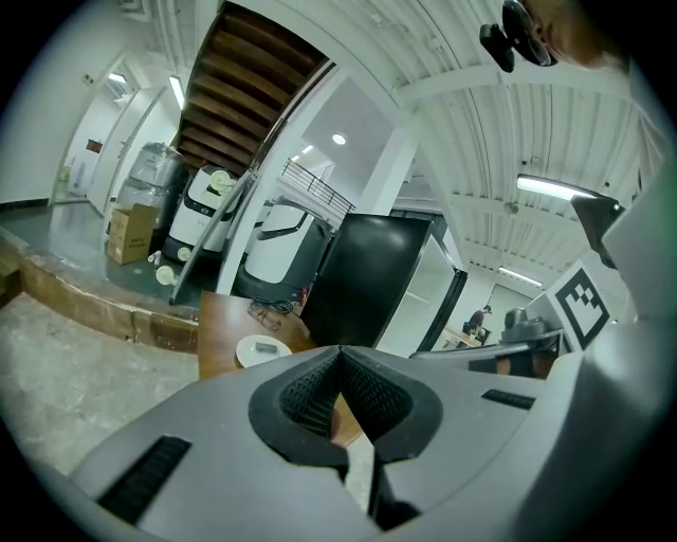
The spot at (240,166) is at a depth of 242 cm.
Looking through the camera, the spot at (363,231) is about 59 cm away.
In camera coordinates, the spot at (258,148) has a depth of 219 cm.
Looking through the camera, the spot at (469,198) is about 269 cm away.
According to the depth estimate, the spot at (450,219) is 351 cm from the camera.
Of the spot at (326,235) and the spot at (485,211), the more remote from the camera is the spot at (485,211).
